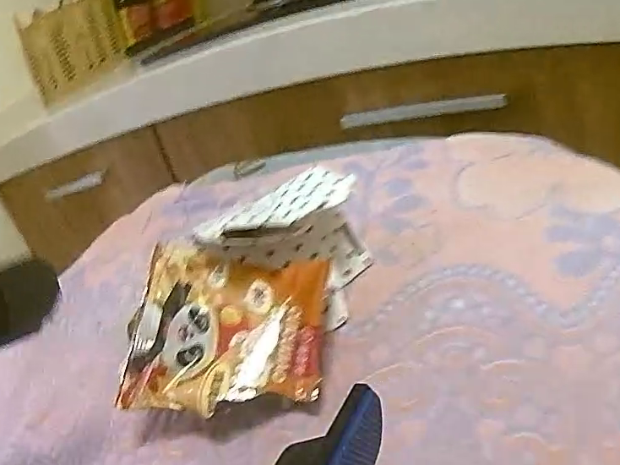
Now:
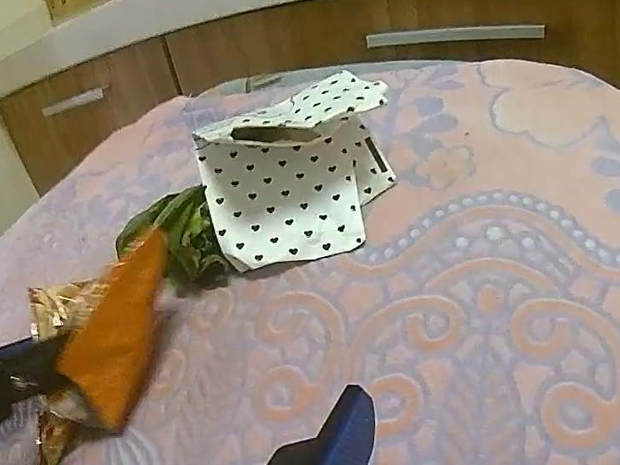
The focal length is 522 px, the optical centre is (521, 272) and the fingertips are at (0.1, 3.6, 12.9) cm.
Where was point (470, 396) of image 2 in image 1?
[440, 448]
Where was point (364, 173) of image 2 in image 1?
[342, 258]
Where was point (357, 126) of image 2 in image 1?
[333, 215]
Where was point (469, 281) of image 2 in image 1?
[437, 349]
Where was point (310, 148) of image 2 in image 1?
[293, 238]
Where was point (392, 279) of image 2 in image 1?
[372, 351]
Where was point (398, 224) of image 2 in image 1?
[375, 301]
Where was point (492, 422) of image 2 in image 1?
out of view
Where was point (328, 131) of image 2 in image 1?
[306, 223]
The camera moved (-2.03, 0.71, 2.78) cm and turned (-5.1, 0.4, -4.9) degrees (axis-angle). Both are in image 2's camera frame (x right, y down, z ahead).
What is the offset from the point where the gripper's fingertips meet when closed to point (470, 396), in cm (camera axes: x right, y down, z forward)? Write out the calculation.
In image 1: (440, 448)
Lens distortion: too large to triangulate
Depth ≈ 16.2 cm
Right of the camera = (x - centre x) * depth / focal length = (470 - 521) * 16.2 / 522 = -1.6 cm
Down from the camera = (y - centre y) * depth / focal length = (396 - 272) * 16.2 / 522 = 3.8 cm
Offset = (right, down, depth) - fingertips = (-1.6, 3.8, 16.2) - (0.1, 3.6, 12.9) = (-1.7, 0.2, 3.3) cm
Would the fingertips close on that exact spot? no
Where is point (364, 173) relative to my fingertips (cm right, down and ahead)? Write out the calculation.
In image 1: (342, 258)
Lens distortion: small
Without the rotation = (342, 258) rotated by (5.1, -0.4, 4.9) degrees = (340, 196)
Parallax in x = 340 - 364 = -24 px
Pixels from centre = 340 - 521 = -181 px
Depth = (focal length * move right - pixels from centre * move ahead) / parallax = (522 * (-2.03) - (-181) * 2.78) / (-24) = (-1059.66 - (-503.18)) / (-24) = -556.48 / (-24) = 23.2 cm
Right of the camera ≈ -7.3 cm
Down from the camera ≈ -4.6 cm
Offset = (right, down, depth) - fingertips = (-7.3, -4.6, 23.2) - (0.1, 3.6, 12.9) = (-7.4, -8.2, 10.3) cm
Would the fingertips close on that exact spot? no
